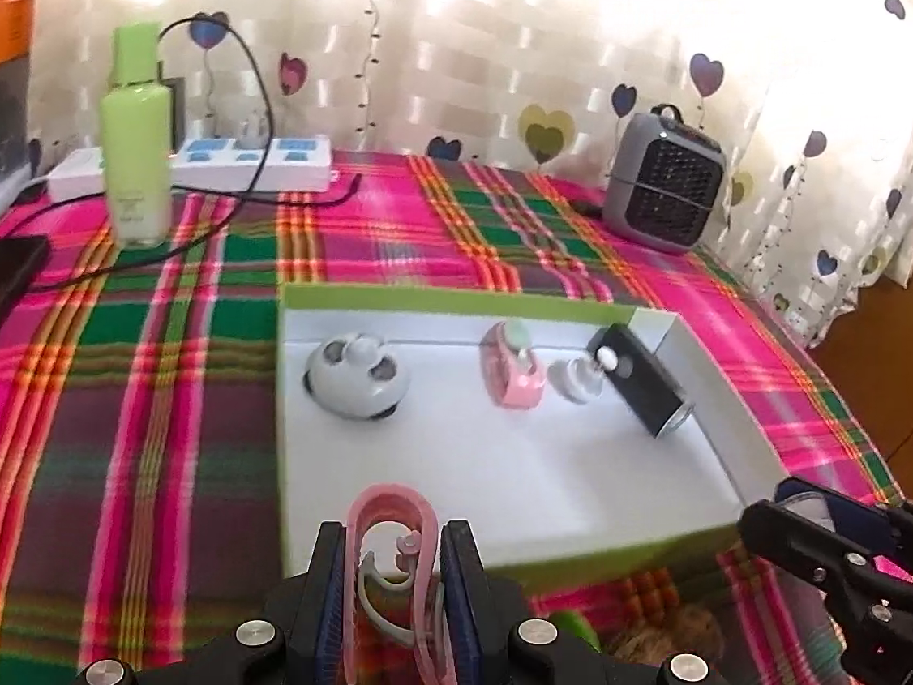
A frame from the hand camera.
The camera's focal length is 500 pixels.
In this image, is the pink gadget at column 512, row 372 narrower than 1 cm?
nope
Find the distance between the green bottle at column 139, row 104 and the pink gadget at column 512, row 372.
Close to 26 cm.
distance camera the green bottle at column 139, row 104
Depth: 23 cm.
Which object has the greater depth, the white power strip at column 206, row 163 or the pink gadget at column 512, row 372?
Probably the white power strip.
